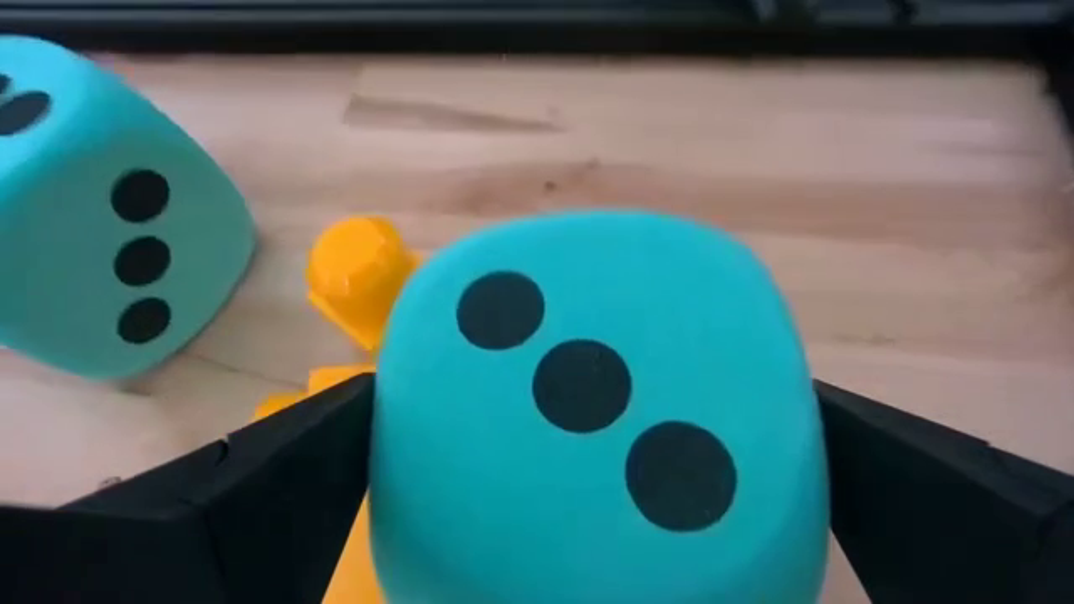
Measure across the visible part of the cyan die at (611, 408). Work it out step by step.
True size ≈ 7.4 cm
Edges: (376, 408), (818, 408)
Size in pixels = 818 - 376 = 442 px
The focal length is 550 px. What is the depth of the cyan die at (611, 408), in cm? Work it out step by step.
Distance = focal length × true size / size in pixels = 550 × 7.4 / 442 = 9.2 cm
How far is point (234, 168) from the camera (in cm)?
24.6
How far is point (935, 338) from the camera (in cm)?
17.6
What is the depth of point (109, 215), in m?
0.16
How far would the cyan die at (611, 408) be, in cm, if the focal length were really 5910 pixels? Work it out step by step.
Distance = focal length × true size / size in pixels = 5910 × 7.4 / 442 = 98.9 cm
